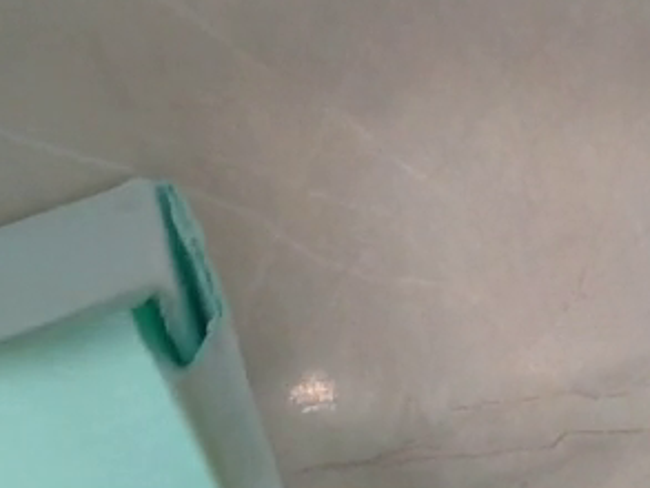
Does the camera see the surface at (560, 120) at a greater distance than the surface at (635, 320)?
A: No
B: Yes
A: No
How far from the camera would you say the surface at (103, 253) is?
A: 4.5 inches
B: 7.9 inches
A: 4.5 inches
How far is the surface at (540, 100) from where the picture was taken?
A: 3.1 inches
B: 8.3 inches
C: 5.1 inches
C: 5.1 inches
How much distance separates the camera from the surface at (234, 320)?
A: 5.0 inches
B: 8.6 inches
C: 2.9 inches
A: 5.0 inches
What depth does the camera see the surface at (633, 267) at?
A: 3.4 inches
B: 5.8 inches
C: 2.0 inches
B: 5.8 inches
